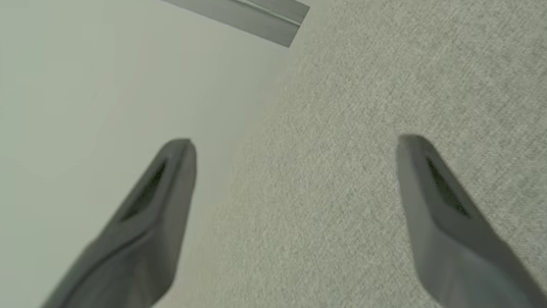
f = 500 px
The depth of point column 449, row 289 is 84 mm.
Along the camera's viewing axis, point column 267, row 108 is 443 mm out.
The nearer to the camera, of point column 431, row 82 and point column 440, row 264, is point column 440, row 264.
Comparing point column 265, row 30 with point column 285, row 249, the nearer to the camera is point column 285, row 249.
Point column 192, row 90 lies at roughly 806 mm from the camera.
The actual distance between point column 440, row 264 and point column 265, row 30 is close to 705 mm.
